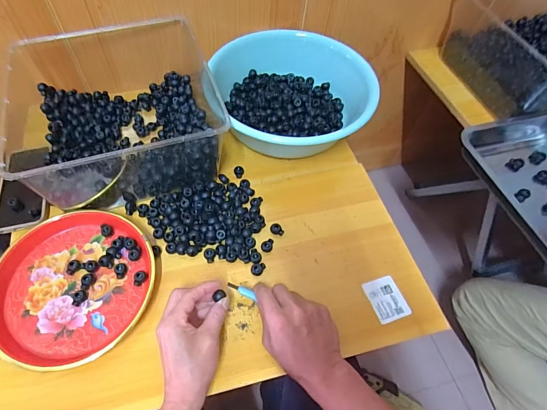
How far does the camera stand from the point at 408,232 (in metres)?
1.098

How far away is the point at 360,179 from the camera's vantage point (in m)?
0.587

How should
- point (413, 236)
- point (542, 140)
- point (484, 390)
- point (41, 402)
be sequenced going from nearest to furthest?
point (41, 402)
point (542, 140)
point (484, 390)
point (413, 236)

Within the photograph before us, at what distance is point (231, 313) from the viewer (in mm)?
454

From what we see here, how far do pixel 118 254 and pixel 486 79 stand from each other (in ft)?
2.394

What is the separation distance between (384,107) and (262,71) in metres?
0.393

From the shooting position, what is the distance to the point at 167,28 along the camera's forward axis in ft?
1.850

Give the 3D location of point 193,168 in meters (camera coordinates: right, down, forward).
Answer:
(-0.127, -0.058, 0.517)

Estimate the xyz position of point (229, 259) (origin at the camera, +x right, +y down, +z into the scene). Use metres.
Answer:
(-0.067, 0.081, 0.491)

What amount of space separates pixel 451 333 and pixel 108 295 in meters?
0.860

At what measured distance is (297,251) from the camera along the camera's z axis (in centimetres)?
51.4

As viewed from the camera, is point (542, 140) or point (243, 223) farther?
point (542, 140)

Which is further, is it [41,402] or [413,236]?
[413,236]

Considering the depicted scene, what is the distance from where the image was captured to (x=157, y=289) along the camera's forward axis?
1.514ft

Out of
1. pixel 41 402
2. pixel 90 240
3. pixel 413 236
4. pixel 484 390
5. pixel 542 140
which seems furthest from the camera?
pixel 413 236

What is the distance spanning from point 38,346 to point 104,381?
98 mm

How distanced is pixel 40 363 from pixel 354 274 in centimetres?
43.6

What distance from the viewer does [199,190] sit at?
0.532 m

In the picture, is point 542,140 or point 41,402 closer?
point 41,402

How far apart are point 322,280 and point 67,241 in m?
0.392

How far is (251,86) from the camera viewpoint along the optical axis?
2.113ft

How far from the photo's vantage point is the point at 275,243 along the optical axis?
1.698ft

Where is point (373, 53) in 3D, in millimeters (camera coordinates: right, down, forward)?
(212, -326, 735)
